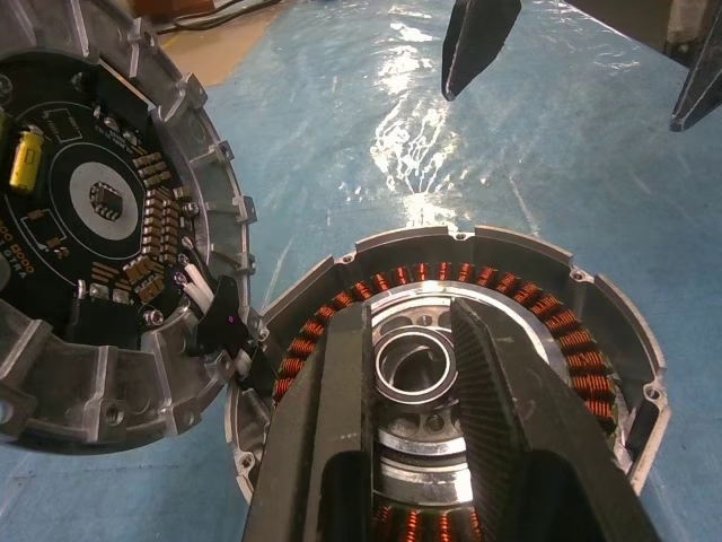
* **depth to point (x=227, y=506):** 11.5 cm.
* **depth to point (x=570, y=401):** 6.4 cm.
* **depth to point (x=159, y=457):** 13.1 cm.
* **depth to point (x=430, y=479):** 8.2 cm.
